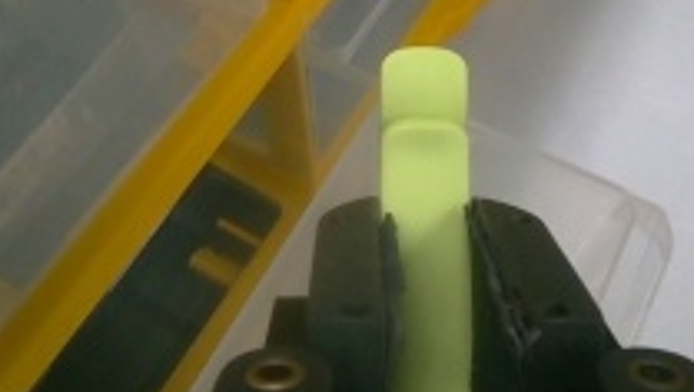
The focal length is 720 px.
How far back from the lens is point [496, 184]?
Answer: 181 mm
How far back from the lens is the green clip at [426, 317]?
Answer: 90 mm
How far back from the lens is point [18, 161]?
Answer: 127 mm
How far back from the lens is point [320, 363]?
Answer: 71 mm
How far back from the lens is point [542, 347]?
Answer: 72 mm
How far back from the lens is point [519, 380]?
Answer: 73 mm
